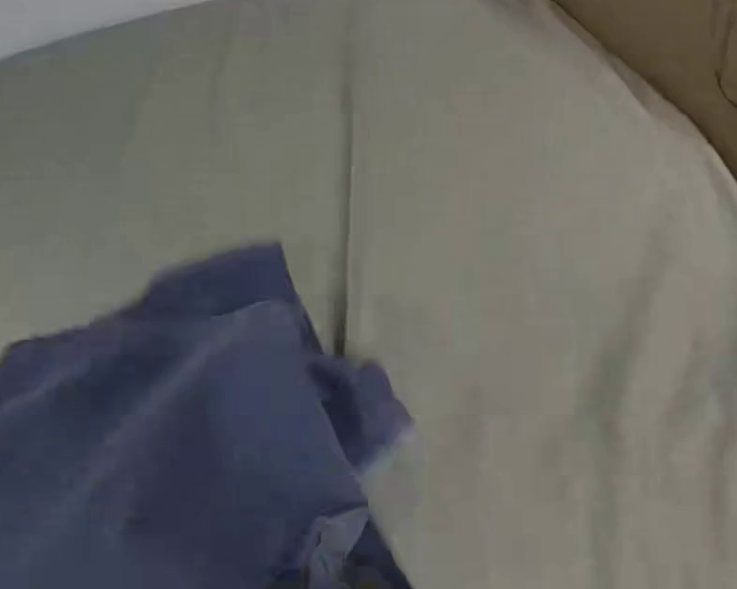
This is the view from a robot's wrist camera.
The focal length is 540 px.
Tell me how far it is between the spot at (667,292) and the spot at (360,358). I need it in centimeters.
About 20.0 cm apart.
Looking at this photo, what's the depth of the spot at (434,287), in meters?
It's 0.304 m away.
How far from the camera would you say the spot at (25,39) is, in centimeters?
I'd say 58.5 cm.
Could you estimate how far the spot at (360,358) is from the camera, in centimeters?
Close to 27.2 cm.
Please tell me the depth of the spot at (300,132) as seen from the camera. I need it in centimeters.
About 40.5 cm.
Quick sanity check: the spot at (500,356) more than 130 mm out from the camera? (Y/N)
Y.
